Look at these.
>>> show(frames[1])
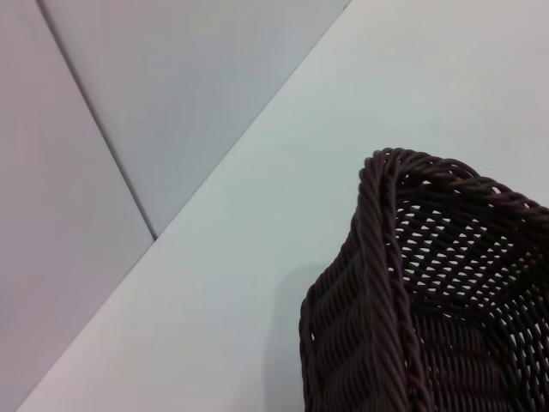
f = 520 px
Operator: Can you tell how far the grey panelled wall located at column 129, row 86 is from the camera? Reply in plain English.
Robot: 396 mm from the camera.
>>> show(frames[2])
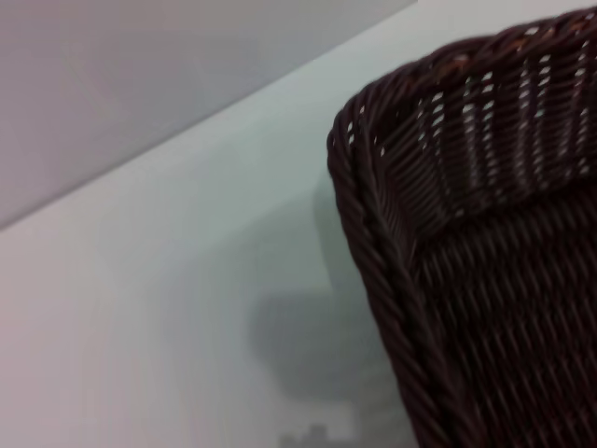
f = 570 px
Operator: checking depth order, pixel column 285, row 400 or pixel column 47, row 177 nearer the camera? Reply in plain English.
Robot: Pixel column 285, row 400 is closer.
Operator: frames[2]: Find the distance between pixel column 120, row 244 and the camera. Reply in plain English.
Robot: 435 mm from the camera.
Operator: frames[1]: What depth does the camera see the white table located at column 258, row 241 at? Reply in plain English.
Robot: About 502 mm from the camera.
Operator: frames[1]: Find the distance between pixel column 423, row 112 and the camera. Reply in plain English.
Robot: Depth: 579 mm.
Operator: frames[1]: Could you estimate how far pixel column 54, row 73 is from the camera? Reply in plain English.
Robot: Somewhere near 335 mm.
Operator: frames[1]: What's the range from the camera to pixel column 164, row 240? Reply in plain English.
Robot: Pixel column 164, row 240 sits about 512 mm away.
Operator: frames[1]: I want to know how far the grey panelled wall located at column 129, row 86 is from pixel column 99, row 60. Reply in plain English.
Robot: The distance is about 38 mm.
